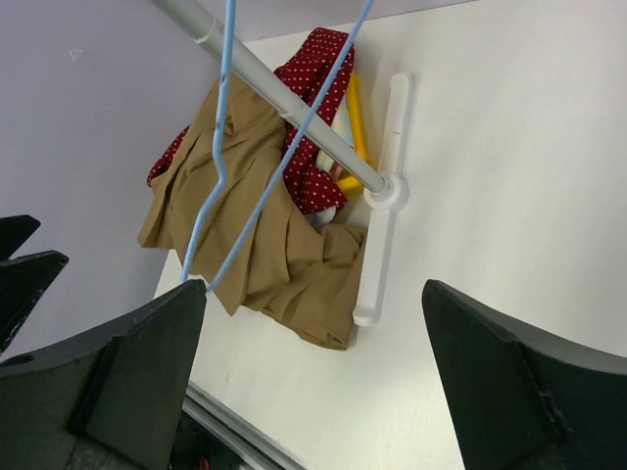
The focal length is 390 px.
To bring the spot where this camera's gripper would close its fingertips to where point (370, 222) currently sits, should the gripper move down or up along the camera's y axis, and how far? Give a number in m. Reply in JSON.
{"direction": "up", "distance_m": 0.042}

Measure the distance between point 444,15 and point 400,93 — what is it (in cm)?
14.5

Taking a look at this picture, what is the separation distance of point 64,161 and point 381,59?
58.1cm

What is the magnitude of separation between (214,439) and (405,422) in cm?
32.9

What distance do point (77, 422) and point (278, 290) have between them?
0.526 m

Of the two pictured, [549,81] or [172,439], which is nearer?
[172,439]

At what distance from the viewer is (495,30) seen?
524mm

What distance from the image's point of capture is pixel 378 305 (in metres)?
0.512

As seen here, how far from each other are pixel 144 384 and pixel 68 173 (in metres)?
0.734

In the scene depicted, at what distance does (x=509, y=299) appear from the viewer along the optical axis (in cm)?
43.4

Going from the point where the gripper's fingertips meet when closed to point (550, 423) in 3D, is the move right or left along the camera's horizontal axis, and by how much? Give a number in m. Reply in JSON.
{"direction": "right", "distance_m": 0.044}

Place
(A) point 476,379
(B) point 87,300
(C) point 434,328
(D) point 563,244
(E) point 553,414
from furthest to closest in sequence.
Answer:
(B) point 87,300, (D) point 563,244, (C) point 434,328, (A) point 476,379, (E) point 553,414

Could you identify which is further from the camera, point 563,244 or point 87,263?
point 87,263

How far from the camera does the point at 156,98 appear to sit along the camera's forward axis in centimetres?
78.8

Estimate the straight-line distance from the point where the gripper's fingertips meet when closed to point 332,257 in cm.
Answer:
38.4

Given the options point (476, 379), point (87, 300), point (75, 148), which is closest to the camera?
point (476, 379)

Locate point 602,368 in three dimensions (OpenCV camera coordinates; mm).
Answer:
(48, 22, 64)

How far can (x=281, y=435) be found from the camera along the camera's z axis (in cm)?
56.1

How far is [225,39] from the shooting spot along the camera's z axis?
0.261 m

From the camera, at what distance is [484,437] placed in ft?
0.318

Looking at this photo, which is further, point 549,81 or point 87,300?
point 87,300

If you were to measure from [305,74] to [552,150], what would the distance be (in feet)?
1.136

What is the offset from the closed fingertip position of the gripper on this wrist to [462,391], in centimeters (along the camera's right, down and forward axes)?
(4.4, 2.5, -3.8)

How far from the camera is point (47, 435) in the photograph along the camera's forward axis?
6.3 centimetres

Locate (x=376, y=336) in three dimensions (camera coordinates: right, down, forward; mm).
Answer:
(80, 131, 515)

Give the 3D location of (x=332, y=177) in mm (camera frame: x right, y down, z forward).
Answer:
(21, -84, 528)

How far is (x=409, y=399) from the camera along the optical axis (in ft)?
1.544
